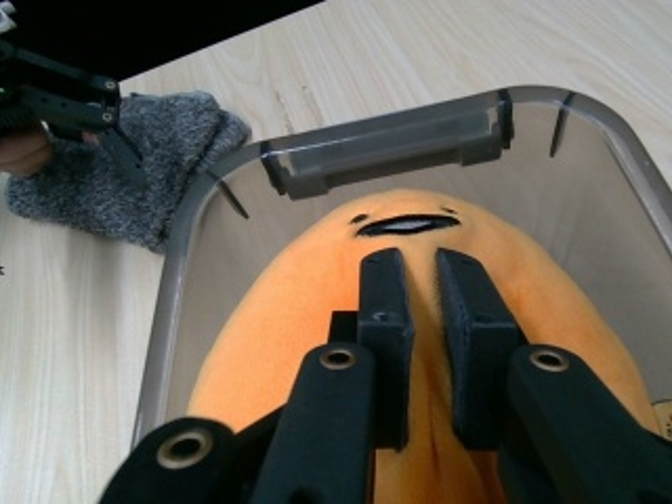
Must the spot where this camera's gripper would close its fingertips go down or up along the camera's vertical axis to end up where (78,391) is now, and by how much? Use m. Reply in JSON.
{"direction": "down", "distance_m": 0.081}

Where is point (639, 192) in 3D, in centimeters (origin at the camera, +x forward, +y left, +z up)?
(13.3, -9.4, 1.9)

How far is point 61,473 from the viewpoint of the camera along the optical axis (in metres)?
0.273

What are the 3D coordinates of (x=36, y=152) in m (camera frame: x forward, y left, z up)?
(0.323, 0.201, 0.067)

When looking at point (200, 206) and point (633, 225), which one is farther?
point (200, 206)

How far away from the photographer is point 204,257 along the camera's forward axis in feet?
0.569

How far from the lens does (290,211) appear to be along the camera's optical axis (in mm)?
202

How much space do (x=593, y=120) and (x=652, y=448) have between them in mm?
133

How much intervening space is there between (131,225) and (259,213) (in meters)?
0.188

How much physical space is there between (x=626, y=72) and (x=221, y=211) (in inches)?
12.47

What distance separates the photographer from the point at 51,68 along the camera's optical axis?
28.9cm

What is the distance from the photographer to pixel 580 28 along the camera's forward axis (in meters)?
0.356

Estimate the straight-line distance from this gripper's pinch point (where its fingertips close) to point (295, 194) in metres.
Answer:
0.098

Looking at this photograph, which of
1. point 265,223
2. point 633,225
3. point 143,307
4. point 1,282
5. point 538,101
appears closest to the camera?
point 633,225

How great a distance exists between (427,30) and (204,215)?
0.317 meters

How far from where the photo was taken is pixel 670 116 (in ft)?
0.958

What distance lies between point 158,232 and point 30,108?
0.102 metres

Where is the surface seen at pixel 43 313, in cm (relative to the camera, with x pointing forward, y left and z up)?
(33.9, 20.7, -4.4)

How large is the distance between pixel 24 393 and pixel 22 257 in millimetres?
118

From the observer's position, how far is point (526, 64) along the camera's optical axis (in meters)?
0.350

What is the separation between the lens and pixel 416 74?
37.4 cm

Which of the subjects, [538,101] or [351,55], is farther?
[351,55]

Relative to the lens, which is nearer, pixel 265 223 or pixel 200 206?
pixel 200 206

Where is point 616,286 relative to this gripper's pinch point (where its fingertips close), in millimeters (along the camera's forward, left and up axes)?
(44, -82, -6)

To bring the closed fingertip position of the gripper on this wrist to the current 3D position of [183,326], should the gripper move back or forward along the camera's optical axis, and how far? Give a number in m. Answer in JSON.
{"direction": "forward", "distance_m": 0.041}

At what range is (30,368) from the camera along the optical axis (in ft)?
1.041

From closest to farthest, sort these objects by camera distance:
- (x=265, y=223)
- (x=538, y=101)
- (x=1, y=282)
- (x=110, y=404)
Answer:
(x=538, y=101) < (x=265, y=223) < (x=110, y=404) < (x=1, y=282)
